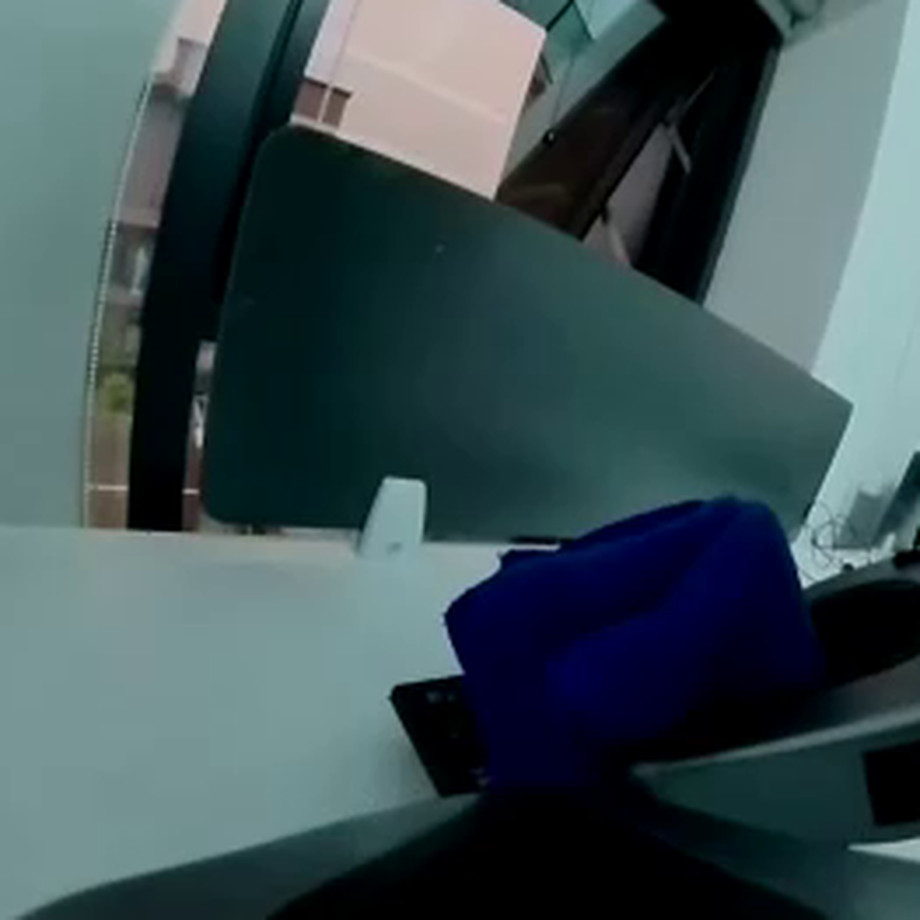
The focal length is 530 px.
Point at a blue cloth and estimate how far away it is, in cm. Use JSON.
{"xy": [666, 620], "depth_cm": 10.2}
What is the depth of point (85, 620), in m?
0.209
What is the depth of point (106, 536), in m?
0.269
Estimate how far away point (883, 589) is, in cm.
13.9
